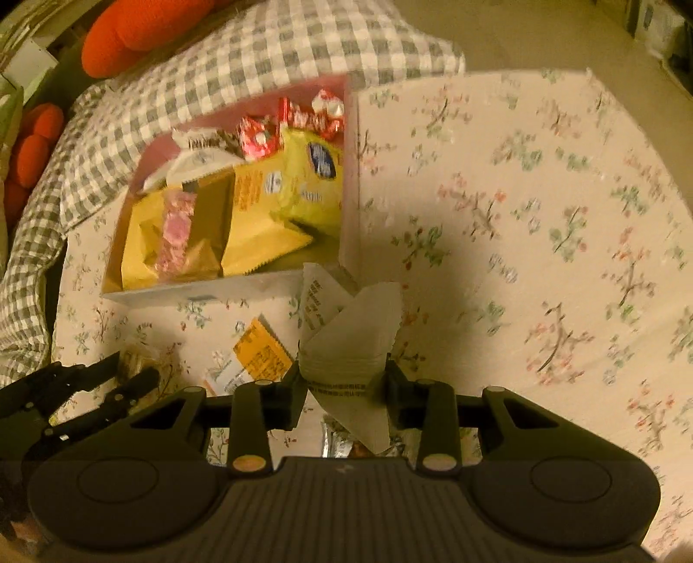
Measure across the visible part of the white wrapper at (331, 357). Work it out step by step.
Actual size ≈ 3.3 cm
Edges: (299, 355), (385, 362)
Apparent size = √((385 - 299)² + (362 - 355)²) = 86 px
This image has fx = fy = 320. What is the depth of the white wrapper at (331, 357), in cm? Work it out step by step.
Depth = focal length × actual size / apparent size = 320 × 3.3 / 86 = 12.3 cm
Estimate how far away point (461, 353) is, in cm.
19.4
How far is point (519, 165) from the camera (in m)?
0.22
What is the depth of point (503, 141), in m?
0.23
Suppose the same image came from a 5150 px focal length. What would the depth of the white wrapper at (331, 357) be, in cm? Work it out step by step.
Depth = focal length × actual size / apparent size = 5150 × 3.3 / 86 = 197.6 cm
